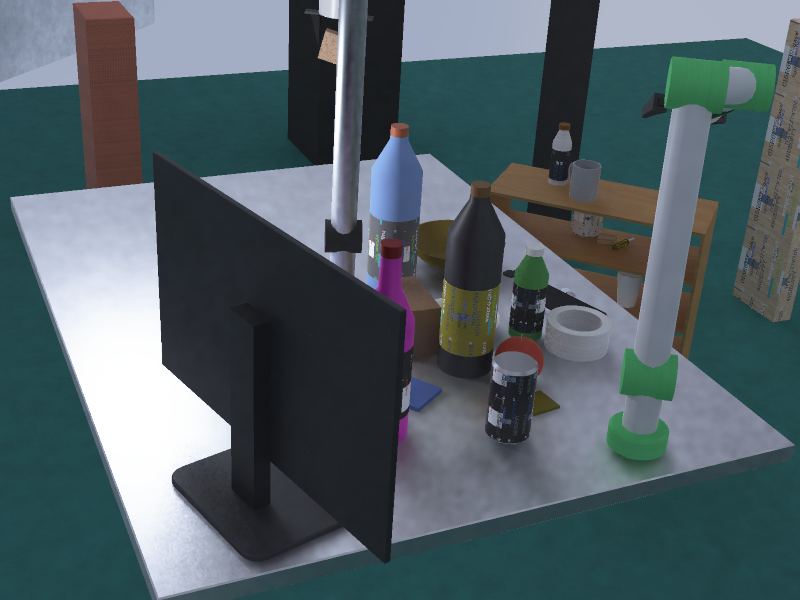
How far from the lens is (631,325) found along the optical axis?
2012 mm

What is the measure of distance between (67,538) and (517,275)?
1.510 meters

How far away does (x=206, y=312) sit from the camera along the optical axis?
4.955 feet

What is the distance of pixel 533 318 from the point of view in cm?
192.2

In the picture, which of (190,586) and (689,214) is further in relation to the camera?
(689,214)

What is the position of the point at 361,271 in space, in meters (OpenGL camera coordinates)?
(-0.071, 0.053, -2.142)

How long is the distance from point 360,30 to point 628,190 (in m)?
1.646

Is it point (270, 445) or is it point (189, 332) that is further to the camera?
point (189, 332)

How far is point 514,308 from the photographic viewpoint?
6.327 ft

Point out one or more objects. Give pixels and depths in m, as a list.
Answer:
- bottle (471, 287): 1.749 m

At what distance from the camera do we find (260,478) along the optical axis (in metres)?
1.468

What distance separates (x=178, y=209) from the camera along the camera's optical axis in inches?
59.05

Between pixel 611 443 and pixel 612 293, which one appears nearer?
pixel 611 443

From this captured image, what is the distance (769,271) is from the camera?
4.036 metres

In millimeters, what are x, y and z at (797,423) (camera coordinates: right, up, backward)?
(1199, -373, -3488)

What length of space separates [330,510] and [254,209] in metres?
1.105

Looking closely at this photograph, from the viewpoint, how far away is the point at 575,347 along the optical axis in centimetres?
187.9

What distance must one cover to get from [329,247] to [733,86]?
67.6 centimetres
